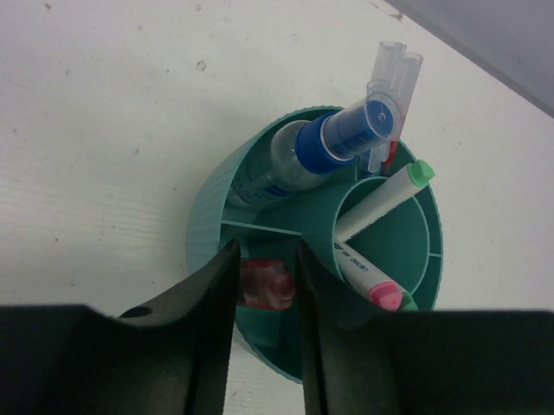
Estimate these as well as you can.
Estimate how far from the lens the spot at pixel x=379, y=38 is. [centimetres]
34.4
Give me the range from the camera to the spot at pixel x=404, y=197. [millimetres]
151
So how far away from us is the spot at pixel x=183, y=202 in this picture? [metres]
0.233
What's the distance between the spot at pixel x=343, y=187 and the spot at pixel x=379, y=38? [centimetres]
26.5
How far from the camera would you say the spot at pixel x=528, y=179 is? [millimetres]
450
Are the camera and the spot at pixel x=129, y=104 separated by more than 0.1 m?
Yes
